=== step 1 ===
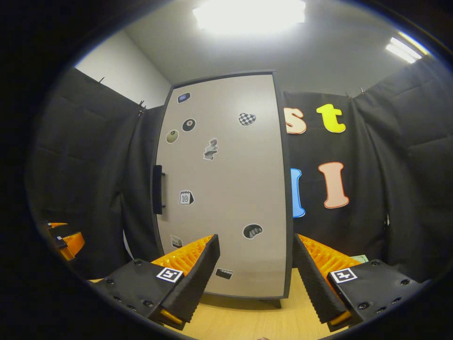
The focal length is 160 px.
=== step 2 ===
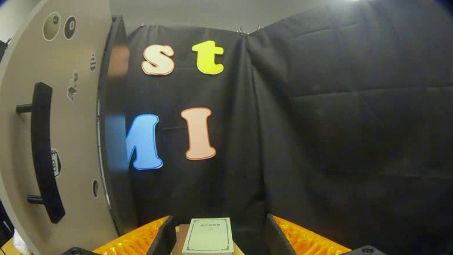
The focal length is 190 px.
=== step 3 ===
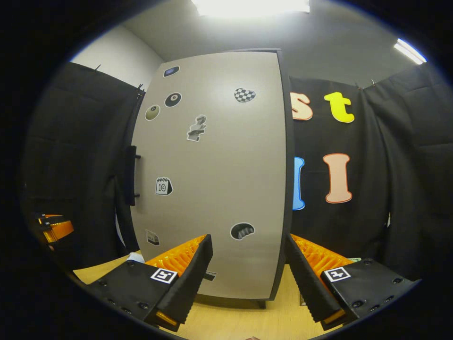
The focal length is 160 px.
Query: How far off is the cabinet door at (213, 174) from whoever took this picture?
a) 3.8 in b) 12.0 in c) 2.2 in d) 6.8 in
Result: b) 12.0 in
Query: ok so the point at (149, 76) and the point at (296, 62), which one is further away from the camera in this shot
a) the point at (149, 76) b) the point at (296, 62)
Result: a) the point at (149, 76)
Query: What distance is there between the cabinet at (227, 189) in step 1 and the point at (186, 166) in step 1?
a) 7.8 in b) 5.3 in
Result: b) 5.3 in
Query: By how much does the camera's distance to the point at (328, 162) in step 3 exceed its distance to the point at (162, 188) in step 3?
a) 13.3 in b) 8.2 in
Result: a) 13.3 in
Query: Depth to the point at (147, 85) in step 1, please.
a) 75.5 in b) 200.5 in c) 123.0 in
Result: a) 75.5 in
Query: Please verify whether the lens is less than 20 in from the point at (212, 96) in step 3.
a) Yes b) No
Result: a) Yes
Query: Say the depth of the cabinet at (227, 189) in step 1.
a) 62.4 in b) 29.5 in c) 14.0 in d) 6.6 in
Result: c) 14.0 in
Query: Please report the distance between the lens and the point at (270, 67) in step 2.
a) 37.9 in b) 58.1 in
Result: a) 37.9 in
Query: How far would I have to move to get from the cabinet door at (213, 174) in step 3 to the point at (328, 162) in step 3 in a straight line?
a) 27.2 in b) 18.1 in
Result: a) 27.2 in
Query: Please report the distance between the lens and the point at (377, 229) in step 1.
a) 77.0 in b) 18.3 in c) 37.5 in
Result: b) 18.3 in
